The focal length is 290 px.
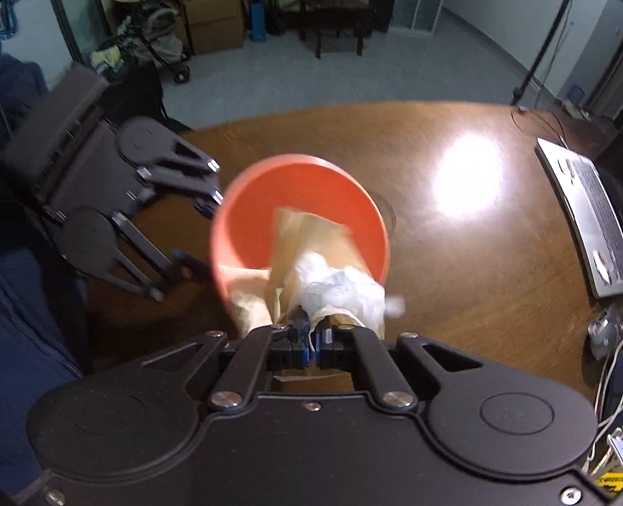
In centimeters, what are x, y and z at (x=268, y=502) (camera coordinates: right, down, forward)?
(-0.7, 3.7, 3.2)

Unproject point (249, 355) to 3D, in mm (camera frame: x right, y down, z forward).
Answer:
(-19, 28, 79)

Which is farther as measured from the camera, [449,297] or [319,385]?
[449,297]

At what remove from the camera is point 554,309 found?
31.1 cm

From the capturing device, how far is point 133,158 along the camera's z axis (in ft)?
0.52

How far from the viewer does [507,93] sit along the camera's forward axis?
204.7 cm

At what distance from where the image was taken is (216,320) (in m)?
0.30

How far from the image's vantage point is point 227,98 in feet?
5.51

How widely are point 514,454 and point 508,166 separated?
21.95 inches

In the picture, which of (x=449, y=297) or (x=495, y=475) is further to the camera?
(x=449, y=297)

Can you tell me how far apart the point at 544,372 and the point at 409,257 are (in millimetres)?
249

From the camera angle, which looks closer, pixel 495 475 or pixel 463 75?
pixel 495 475

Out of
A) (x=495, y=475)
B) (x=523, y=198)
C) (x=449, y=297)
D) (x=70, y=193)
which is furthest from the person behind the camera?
(x=523, y=198)

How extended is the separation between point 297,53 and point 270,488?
267.3cm

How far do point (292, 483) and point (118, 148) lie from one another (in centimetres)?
20.6

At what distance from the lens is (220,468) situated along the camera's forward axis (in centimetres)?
3.9

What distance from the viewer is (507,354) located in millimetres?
285

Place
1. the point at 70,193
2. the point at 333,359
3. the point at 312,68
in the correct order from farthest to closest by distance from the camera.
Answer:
1. the point at 312,68
2. the point at 70,193
3. the point at 333,359

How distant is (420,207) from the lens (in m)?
0.38

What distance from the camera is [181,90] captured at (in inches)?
68.80

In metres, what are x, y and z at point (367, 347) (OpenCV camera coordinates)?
(0.016, 0.028, 0.085)

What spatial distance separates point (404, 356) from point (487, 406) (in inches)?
1.38

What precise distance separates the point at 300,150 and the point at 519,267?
0.37 meters
